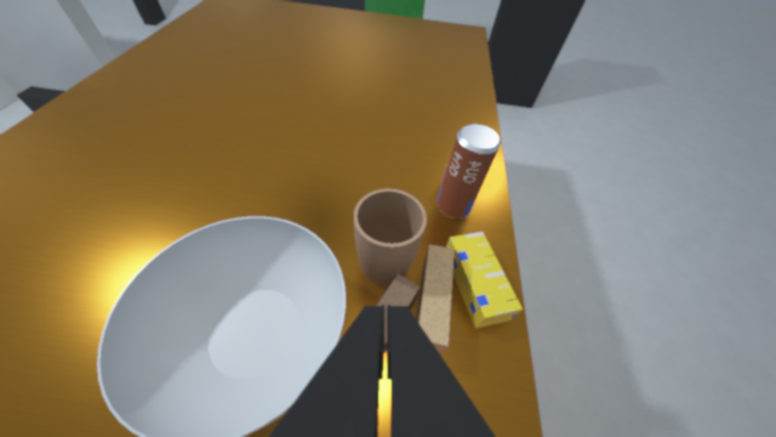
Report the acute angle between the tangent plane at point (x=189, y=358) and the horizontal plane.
33°
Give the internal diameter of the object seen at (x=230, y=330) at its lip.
20.2 centimetres
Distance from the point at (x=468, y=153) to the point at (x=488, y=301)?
17.1 centimetres
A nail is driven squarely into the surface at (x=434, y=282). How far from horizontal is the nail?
90°
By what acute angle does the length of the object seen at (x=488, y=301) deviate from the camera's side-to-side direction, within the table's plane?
76°
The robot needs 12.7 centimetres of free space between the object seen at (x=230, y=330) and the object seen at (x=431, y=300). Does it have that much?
No
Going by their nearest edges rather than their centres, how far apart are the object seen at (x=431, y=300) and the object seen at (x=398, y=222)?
1.4 centimetres
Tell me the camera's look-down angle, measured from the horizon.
53°
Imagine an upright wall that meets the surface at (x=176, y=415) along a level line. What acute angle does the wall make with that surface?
36°
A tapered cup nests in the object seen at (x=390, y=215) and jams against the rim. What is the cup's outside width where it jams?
6.9 centimetres
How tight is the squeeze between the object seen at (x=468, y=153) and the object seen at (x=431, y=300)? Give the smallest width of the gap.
8.1 centimetres
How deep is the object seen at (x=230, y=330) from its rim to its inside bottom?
7.4 centimetres
